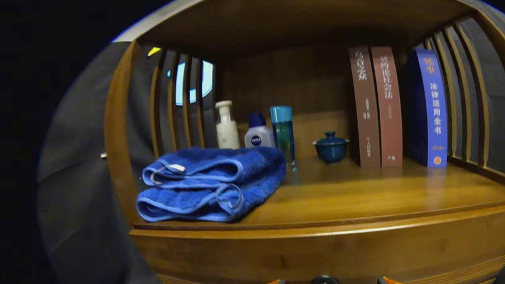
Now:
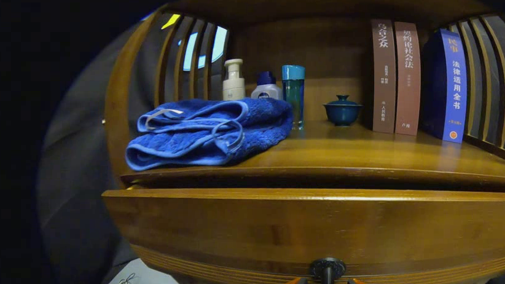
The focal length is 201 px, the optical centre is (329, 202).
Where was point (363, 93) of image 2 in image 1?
[349, 126]
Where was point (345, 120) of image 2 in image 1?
[335, 158]
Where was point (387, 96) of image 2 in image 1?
[371, 131]
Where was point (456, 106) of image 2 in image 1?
[437, 131]
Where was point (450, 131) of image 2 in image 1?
[433, 157]
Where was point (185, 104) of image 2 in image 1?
[184, 154]
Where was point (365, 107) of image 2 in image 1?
[352, 143]
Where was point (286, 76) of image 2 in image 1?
[275, 118]
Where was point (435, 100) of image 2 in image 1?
[417, 126]
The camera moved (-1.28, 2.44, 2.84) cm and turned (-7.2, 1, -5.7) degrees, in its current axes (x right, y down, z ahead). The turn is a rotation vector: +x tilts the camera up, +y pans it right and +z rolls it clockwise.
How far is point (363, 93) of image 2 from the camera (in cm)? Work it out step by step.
In image 1: (349, 126)
Lens distortion: too large to triangulate
Depth by eye ≈ 39.7 cm
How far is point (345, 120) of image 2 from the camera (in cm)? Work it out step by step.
In image 1: (335, 158)
Lens distortion: too large to triangulate
Depth by eye ≈ 33.9 cm
